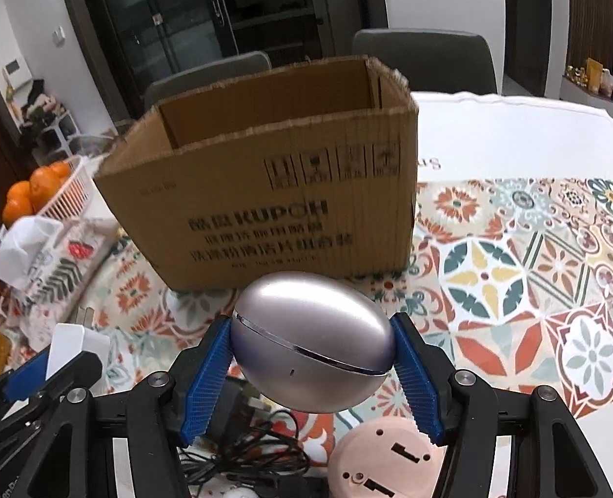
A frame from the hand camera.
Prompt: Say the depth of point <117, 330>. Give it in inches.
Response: 10.6 in

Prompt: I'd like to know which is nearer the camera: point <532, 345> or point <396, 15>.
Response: point <532, 345>

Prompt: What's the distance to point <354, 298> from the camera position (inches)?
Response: 4.1 in

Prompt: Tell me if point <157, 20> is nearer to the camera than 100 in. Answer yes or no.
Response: yes

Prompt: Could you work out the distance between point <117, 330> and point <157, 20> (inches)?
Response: 62.2 in

